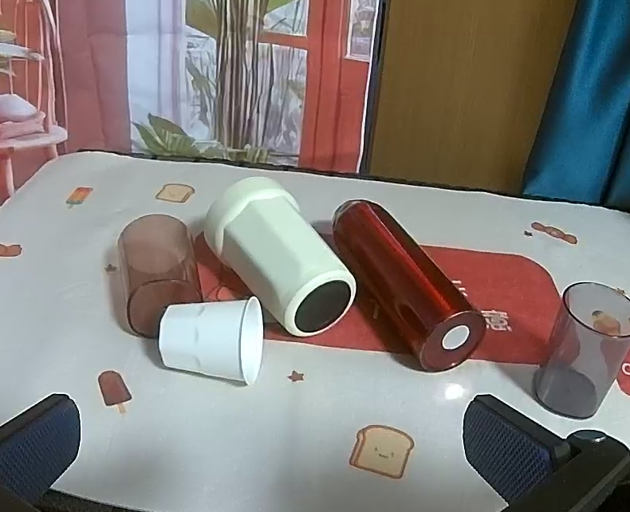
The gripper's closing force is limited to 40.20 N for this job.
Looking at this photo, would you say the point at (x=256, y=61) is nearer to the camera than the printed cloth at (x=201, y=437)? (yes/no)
no
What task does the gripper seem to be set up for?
Picking up or sorting drinkware
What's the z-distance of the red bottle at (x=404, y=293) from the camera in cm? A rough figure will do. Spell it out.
forty-nine centimetres
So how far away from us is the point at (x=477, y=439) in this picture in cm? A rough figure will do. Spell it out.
thirteen centimetres
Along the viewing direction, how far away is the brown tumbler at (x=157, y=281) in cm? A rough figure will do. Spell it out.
forty-five centimetres
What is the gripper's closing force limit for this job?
40.20 N
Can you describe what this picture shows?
A gripper faces a table with a patterned cover, where several cups and bottle-like containers are standing or lying on their sides.
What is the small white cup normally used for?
It is normally used for holding a drink.
